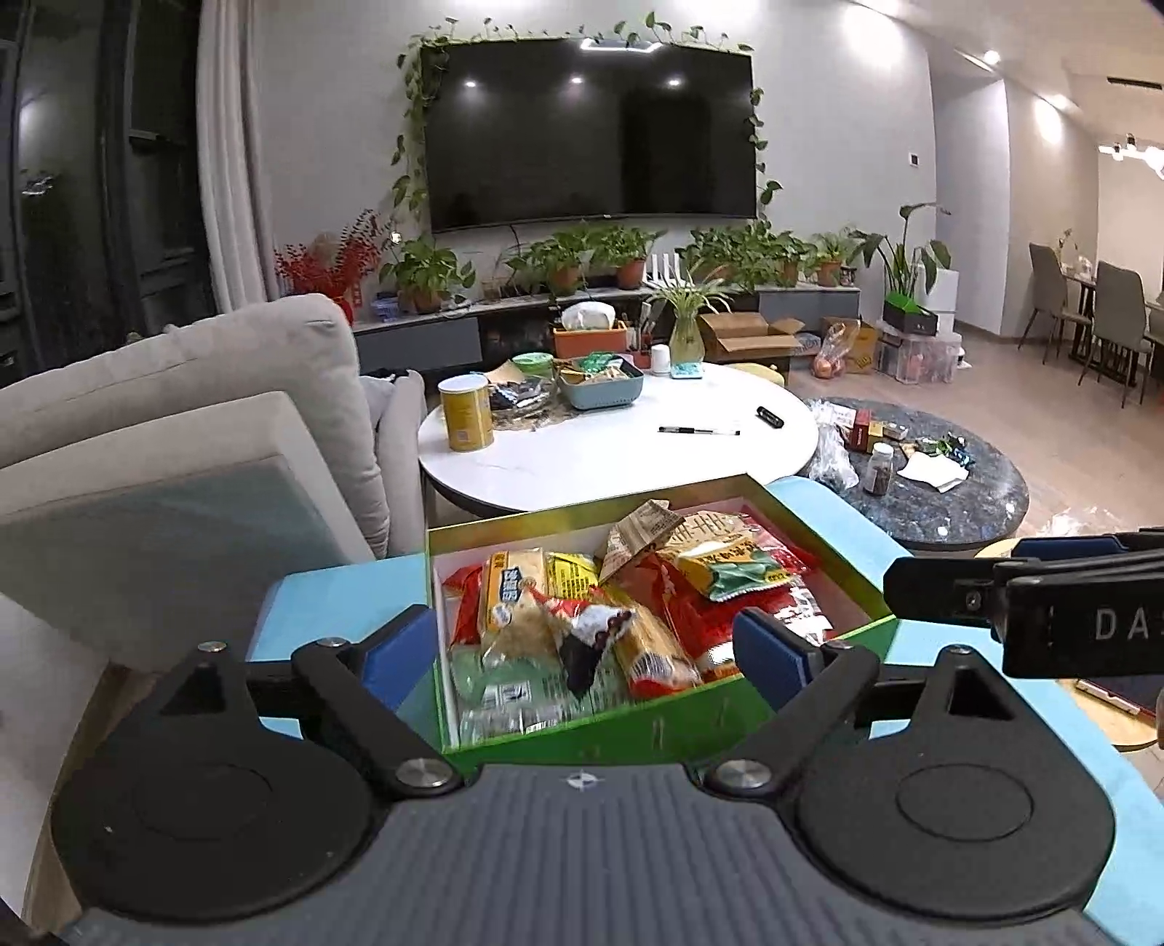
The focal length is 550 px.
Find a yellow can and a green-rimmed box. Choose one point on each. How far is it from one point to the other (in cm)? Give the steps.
Yellow can: at (466, 392), depth ≈ 89.5 cm
Green-rimmed box: at (697, 724), depth ≈ 27.1 cm
Gap across the image ≈ 38.5 cm
Depth gap = 89.5 - 27.1 = 62.4 cm
Straight-line distance = √(gap across the image² + depth gap²) = √(38.5² + 62.4²) = 73.3 cm
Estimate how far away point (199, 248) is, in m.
1.647
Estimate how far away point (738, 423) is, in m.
0.985
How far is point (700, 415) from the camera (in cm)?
102.5
